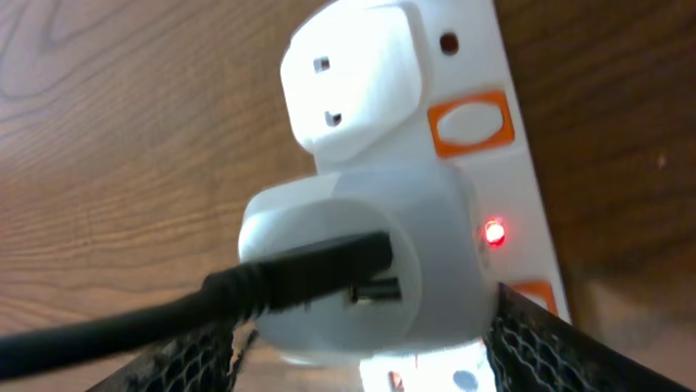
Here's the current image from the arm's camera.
Estimate the distance that separates the point at <485, 297> and the point at <306, 37>. (in centimeters) Leave out the unit.
9.5
Depth of the point at <508, 328> from the viewer, in centimeters? Leave out the unit.
7.5
Let me check the distance from the point at <196, 167> to the point at <508, 328>. (in centimeters) Leave out the unit.
17.3
